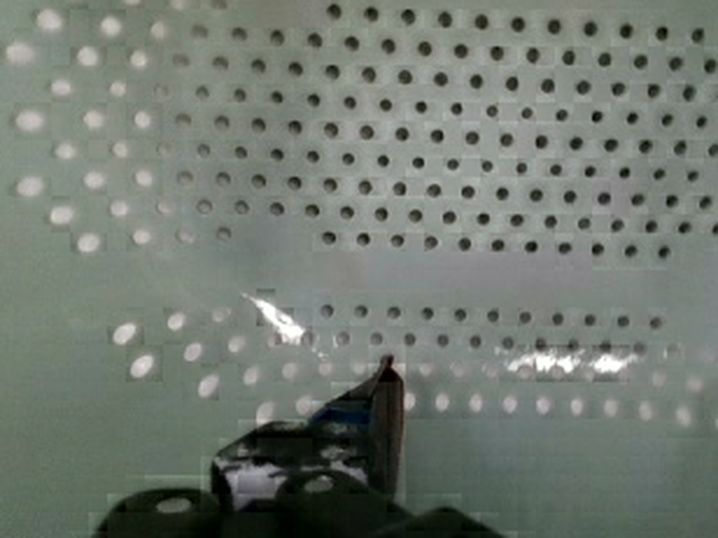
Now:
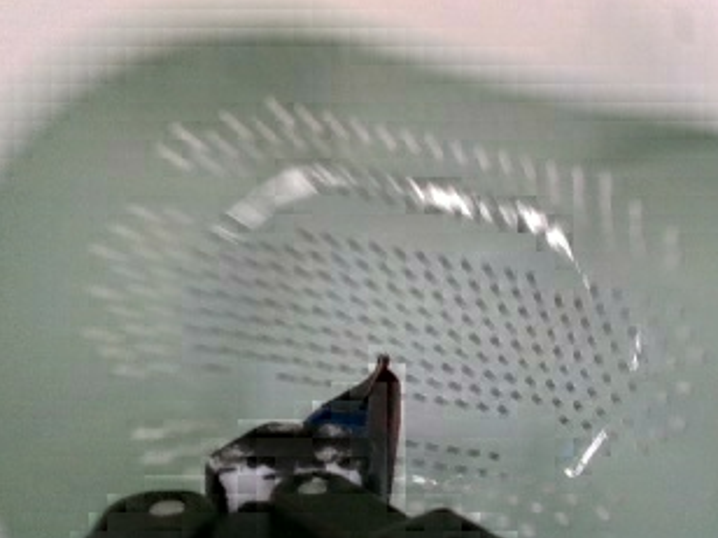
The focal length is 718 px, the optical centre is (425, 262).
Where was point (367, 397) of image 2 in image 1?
on the gripper
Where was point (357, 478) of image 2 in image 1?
on the gripper
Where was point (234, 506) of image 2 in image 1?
on the gripper
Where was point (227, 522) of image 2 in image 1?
on the gripper
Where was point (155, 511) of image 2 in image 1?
on the gripper
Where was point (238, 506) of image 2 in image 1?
on the gripper
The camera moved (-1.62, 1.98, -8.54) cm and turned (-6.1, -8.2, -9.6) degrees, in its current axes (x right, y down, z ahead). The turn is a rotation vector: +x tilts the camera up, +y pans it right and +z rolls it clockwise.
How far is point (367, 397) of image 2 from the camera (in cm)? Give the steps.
In image 1: it moves with the camera, so can't triangulate
Depth ~ 13.8 cm
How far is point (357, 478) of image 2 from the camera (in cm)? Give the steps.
In image 1: it moves with the camera, so can't triangulate
Depth ~ 10.9 cm
